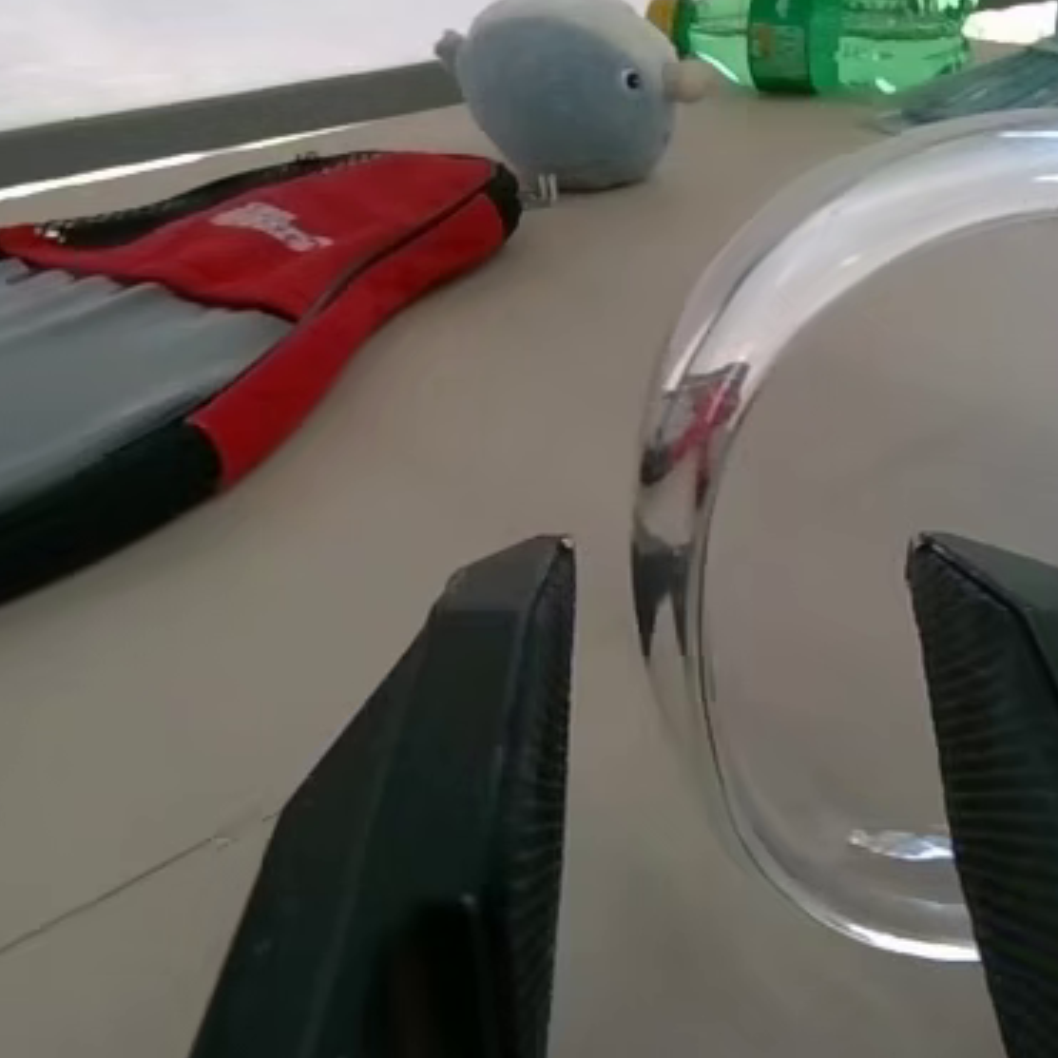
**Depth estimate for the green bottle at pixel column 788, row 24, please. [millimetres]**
542

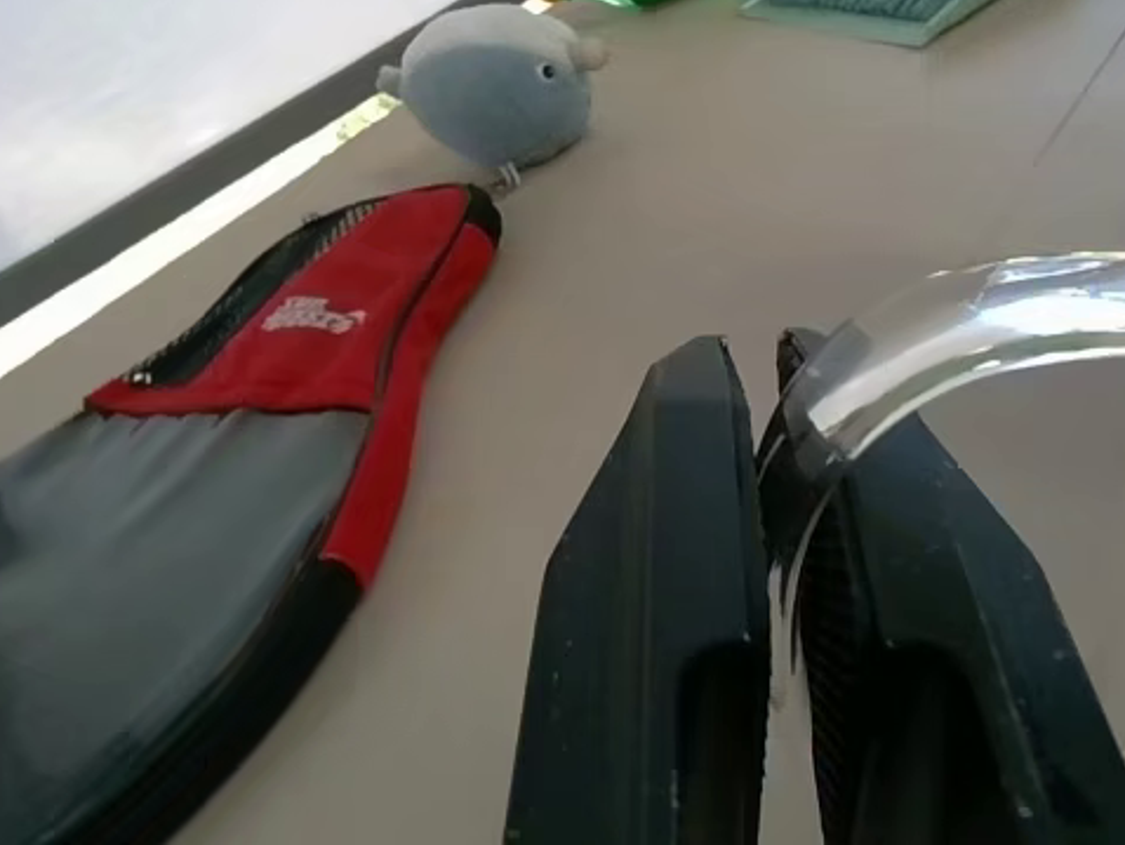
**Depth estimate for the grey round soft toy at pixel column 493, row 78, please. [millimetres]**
397

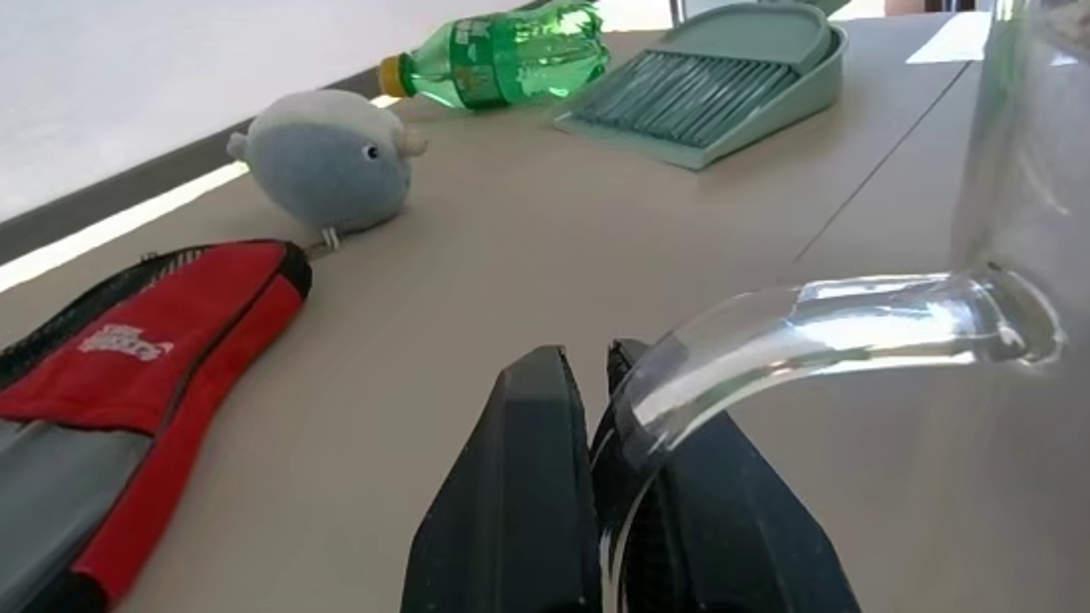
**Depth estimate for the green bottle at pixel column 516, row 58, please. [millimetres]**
539

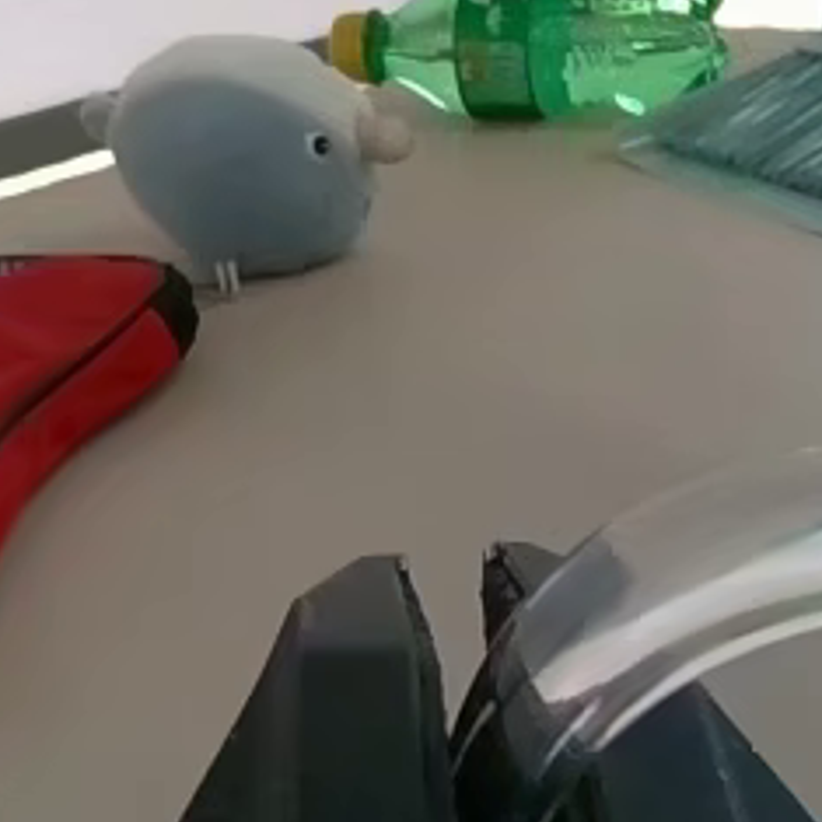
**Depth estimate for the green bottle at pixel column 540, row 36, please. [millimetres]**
549

